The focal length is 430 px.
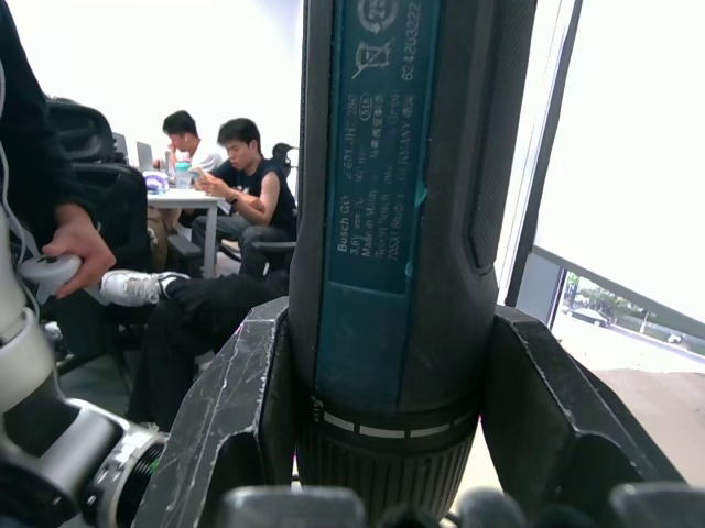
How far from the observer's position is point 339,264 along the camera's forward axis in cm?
6.6

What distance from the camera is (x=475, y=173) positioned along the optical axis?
0.208ft

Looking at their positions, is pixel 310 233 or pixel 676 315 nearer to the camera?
pixel 310 233

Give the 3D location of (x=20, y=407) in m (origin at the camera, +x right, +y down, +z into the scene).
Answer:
(-0.210, 0.092, 0.270)

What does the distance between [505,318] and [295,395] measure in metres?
0.040

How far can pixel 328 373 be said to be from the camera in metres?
0.073

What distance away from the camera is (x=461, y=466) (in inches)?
3.32

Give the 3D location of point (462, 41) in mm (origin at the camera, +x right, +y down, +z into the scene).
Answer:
(14, -29, 57)

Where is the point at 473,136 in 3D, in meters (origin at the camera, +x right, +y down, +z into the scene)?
(0.017, -0.018, 0.061)

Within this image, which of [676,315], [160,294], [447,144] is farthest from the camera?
[160,294]

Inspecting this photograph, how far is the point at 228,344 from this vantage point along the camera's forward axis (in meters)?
0.073

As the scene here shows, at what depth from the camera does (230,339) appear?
7.5cm

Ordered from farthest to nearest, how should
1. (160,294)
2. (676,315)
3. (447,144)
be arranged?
(160,294) → (676,315) → (447,144)

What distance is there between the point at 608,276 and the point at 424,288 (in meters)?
1.179

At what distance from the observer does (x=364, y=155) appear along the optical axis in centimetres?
6.1

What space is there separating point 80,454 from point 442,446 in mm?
297

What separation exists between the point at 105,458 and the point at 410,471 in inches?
11.39

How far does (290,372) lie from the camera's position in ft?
0.245

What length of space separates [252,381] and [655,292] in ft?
3.566

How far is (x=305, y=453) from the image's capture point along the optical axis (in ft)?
0.275

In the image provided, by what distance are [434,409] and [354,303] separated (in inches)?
0.95

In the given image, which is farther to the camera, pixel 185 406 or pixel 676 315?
pixel 676 315

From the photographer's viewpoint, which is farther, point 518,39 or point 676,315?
point 676,315
